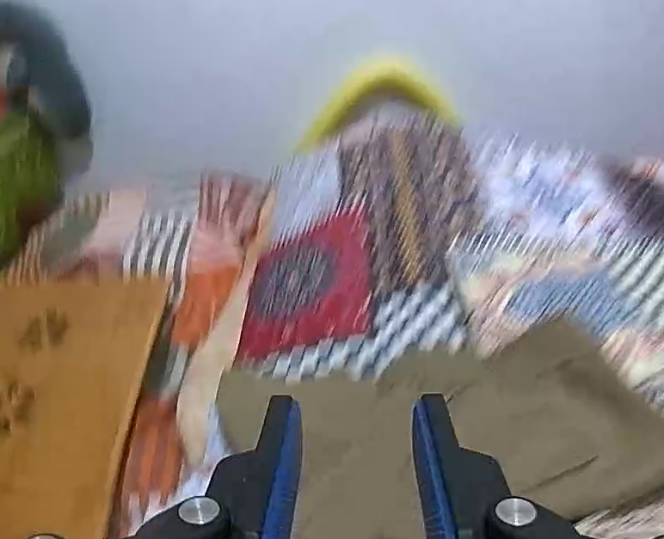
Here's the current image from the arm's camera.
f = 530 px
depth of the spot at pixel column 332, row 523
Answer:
0.300 m
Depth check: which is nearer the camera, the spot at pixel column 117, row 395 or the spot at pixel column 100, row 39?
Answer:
The spot at pixel column 117, row 395
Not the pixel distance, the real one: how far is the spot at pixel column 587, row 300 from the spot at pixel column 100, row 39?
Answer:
1.417 m
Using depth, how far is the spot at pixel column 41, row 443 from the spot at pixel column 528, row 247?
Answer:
0.587 m
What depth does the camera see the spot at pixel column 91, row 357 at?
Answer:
0.584 m
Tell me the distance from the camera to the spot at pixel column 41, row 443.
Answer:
0.475 m
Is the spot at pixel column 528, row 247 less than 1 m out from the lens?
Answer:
Yes
